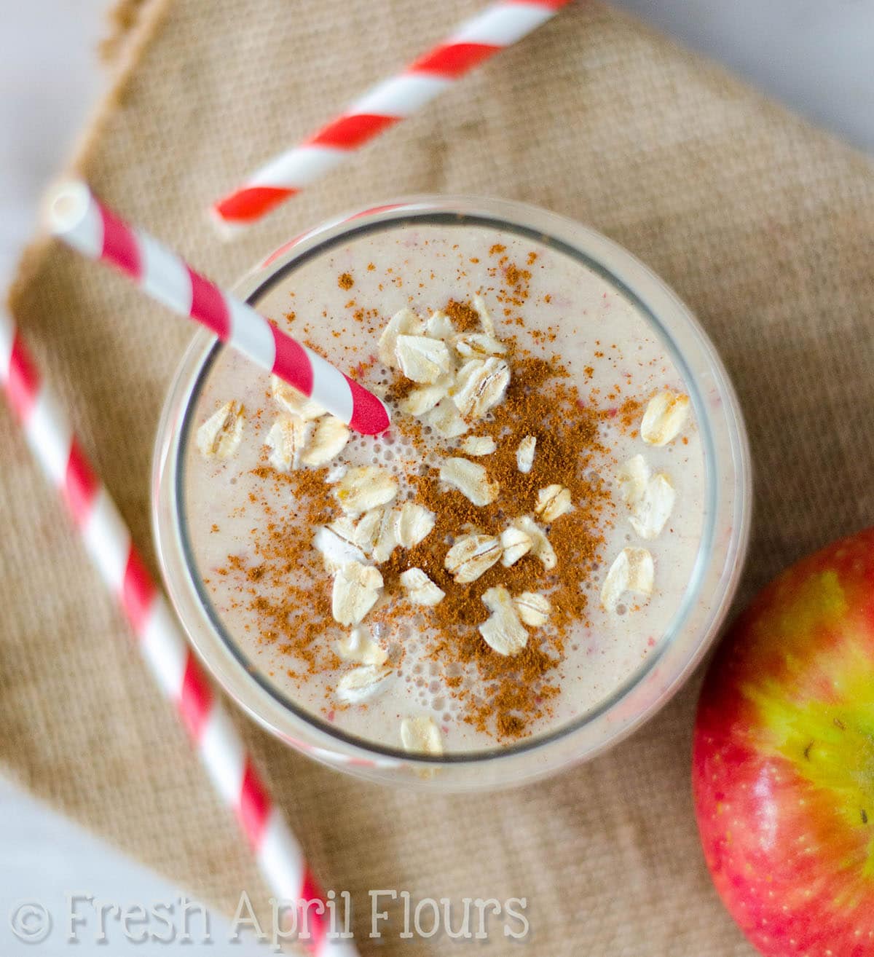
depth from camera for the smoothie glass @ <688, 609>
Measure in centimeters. 23.1 cm
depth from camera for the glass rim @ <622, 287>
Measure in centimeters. 23.4 cm
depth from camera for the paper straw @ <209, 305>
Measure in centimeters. 19.2 cm
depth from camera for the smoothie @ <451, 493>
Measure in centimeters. 22.9 cm
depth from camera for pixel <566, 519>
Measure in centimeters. 23.0 cm
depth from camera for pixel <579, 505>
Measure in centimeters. 23.0 cm
